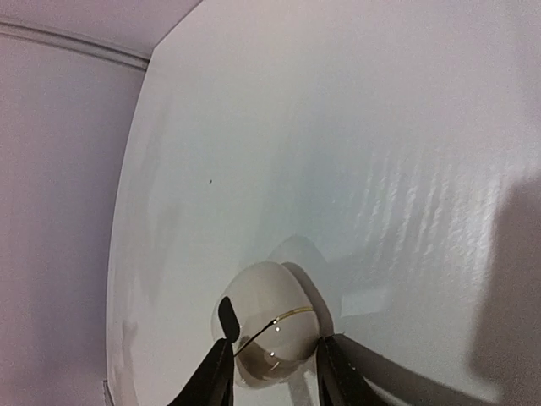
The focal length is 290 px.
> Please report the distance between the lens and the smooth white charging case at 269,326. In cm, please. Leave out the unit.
8.9
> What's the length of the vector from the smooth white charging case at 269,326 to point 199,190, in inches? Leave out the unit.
4.7
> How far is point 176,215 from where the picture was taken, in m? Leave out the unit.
0.217
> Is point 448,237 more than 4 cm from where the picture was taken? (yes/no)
Yes.
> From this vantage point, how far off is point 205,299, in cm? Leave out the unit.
16.5
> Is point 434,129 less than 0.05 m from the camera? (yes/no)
No.
